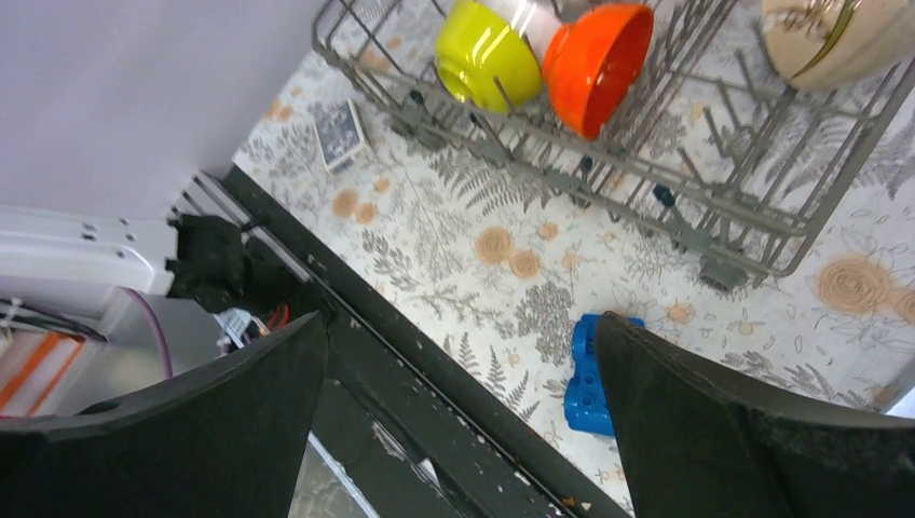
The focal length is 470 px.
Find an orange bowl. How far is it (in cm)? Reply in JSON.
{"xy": [599, 45], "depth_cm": 34.3}
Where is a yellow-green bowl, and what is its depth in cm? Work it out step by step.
Location: (485, 53)
Opposite edges: (451, 94), (513, 31)
Apparent size = sqrt((513 - 451)^2 + (94 - 31)^2) = 88 px
Real size ≈ 8.0 cm
Depth = focal length * real size / apparent size = 470 * 8.0 / 88 = 42.7 cm
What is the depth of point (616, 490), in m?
0.362
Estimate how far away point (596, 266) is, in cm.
42.4
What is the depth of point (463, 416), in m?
0.438
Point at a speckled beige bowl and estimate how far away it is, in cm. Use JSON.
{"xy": [836, 40], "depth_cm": 28.8}
